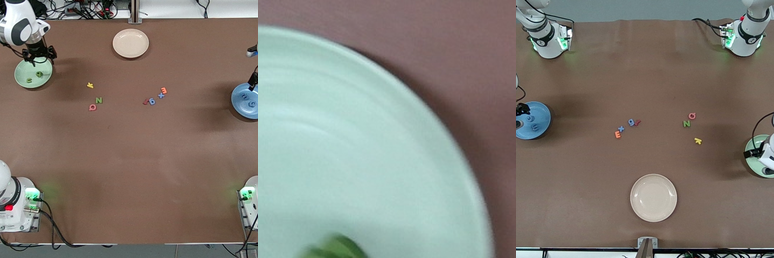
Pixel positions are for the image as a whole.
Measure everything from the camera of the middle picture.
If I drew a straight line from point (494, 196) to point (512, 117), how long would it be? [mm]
37 mm
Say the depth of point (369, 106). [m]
0.202 m
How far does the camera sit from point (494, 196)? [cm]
20.3 cm
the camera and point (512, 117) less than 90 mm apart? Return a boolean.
false
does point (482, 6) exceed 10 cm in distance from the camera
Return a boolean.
true
